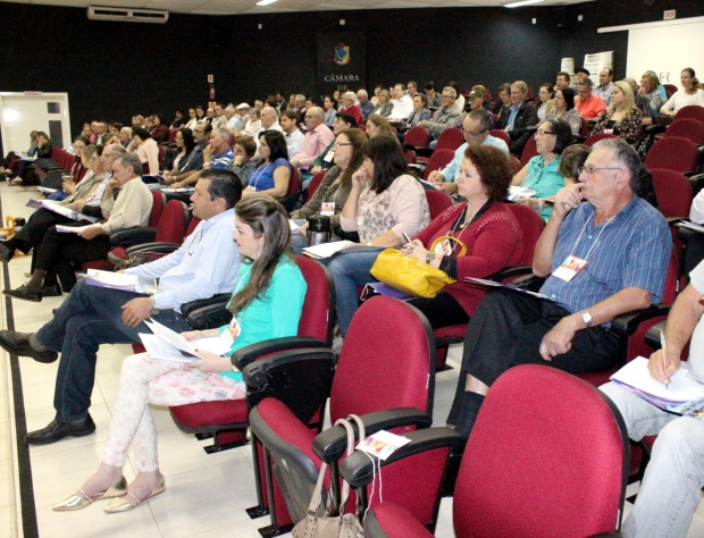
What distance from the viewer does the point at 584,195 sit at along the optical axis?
2.38 m

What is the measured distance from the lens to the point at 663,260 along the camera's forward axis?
7.28 feet

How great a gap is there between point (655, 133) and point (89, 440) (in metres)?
5.71

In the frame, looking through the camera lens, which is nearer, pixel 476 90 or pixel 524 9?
pixel 476 90

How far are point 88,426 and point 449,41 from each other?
544 inches

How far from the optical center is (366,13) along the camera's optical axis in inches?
579

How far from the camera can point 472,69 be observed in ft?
49.6

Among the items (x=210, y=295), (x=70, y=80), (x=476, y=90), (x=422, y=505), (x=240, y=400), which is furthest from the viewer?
(x=70, y=80)

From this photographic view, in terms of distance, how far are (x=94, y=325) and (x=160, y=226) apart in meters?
1.48

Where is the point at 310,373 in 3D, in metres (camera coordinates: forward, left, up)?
(2.03, 0.13, -0.32)

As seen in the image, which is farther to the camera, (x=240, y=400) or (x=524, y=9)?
(x=524, y=9)

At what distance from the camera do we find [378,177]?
353 centimetres

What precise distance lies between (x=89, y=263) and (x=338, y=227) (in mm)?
1778

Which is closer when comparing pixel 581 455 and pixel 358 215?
pixel 581 455

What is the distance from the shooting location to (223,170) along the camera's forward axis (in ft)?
10.0

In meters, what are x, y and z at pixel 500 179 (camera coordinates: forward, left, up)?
(2.79, -0.62, 0.37)

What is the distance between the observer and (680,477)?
150 cm

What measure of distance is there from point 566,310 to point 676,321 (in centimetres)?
44

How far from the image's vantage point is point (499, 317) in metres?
2.23

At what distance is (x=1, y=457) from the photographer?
266 cm

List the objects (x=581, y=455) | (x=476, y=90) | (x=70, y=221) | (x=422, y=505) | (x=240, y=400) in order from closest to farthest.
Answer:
1. (x=581, y=455)
2. (x=422, y=505)
3. (x=240, y=400)
4. (x=70, y=221)
5. (x=476, y=90)

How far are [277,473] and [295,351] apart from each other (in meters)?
0.40

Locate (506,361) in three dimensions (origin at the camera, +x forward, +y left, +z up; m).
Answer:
(2.21, -0.52, -0.31)
